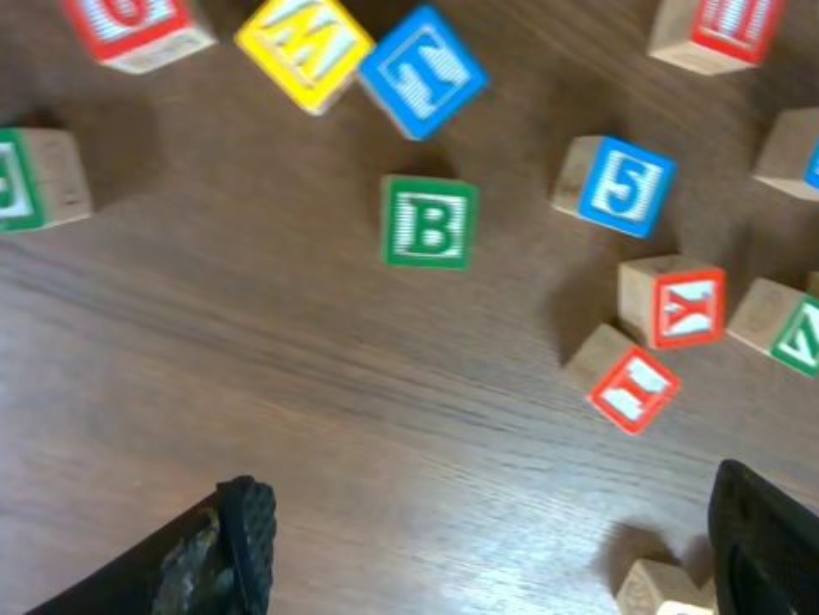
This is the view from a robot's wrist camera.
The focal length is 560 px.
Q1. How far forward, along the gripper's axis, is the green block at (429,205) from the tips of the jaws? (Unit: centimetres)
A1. 11.7

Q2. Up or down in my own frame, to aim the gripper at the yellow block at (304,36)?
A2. up

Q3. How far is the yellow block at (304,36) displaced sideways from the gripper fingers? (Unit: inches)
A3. 2.0 to the left

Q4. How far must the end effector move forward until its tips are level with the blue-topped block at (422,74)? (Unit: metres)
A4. 0.124

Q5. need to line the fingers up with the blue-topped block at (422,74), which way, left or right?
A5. left

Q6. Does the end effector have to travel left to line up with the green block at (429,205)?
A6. Yes.

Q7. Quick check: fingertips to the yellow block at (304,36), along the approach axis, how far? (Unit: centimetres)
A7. 11.9

